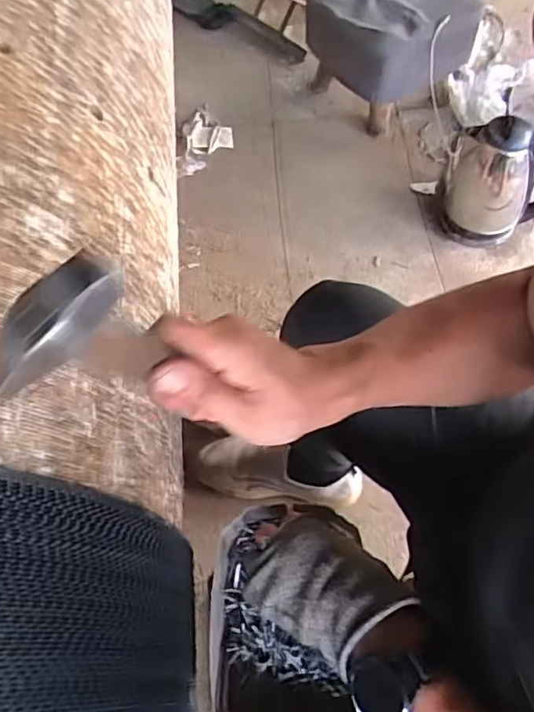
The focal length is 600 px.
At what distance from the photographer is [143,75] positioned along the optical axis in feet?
2.335

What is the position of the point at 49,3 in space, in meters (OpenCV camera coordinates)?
(-0.213, -0.346, 0.591)

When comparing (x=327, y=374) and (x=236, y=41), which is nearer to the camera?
(x=327, y=374)

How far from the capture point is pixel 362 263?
119.8 centimetres

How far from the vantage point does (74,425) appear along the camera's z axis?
1.398 feet

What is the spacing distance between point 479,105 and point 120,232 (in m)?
1.086

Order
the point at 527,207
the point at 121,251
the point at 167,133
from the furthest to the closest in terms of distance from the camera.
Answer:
the point at 527,207
the point at 167,133
the point at 121,251

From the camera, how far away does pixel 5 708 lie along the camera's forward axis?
31.5 centimetres

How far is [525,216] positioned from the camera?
3.821 feet

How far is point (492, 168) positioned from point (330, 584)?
3.012 feet

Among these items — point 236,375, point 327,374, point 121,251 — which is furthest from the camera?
point 121,251

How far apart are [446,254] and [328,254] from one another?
0.237m

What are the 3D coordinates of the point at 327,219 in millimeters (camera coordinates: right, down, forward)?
(125, -284, 1236)

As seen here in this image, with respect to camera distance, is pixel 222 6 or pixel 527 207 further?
pixel 222 6

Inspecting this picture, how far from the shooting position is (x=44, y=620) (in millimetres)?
350

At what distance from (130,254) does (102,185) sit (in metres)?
0.067

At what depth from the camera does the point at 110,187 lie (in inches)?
22.16

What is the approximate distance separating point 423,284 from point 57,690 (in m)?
0.983

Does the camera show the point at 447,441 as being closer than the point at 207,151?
Yes

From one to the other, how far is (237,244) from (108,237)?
0.743 metres

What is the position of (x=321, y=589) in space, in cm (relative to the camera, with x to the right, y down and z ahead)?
(4.1, 17.5, 44.7)

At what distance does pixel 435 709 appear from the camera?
1.268 ft

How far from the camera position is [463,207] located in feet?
3.808
